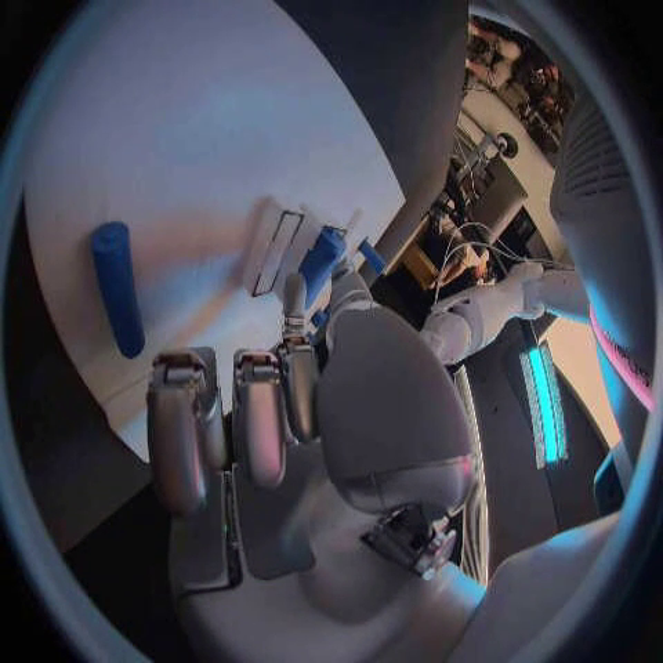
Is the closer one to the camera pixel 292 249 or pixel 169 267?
pixel 169 267

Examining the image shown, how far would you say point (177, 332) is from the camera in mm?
98

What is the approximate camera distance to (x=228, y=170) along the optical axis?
64 mm

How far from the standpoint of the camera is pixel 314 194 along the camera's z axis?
0.117 m

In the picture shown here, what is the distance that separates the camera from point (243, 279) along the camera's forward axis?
121 mm

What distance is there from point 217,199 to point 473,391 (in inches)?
127.11

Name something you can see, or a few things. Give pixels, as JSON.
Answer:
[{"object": "blue bar", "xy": [116, 286]}]

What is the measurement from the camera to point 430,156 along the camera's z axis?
0.221 meters

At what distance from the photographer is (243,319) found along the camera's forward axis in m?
0.156

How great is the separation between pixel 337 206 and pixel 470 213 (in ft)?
2.421

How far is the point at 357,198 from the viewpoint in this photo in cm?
16.1

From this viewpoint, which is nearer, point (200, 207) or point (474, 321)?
point (200, 207)

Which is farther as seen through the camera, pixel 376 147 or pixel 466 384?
pixel 466 384

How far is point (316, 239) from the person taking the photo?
127mm

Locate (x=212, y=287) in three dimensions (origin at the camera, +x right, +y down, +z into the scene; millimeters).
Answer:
(-71, -21, 102)

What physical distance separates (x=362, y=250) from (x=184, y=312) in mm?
213

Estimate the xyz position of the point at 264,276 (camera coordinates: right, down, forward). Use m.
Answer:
(-0.042, -0.029, 0.120)
